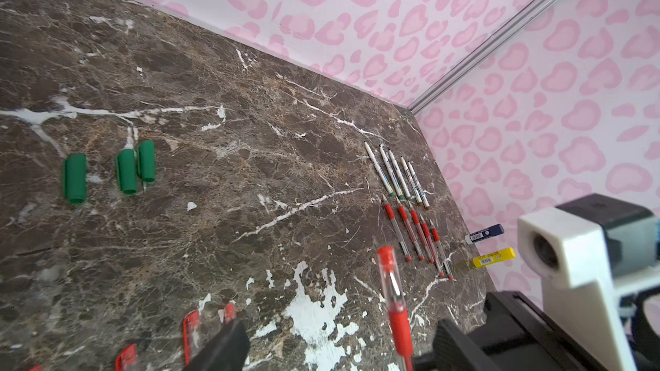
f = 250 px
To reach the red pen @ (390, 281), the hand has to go right.
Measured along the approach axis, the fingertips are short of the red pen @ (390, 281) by 4.2 cm.
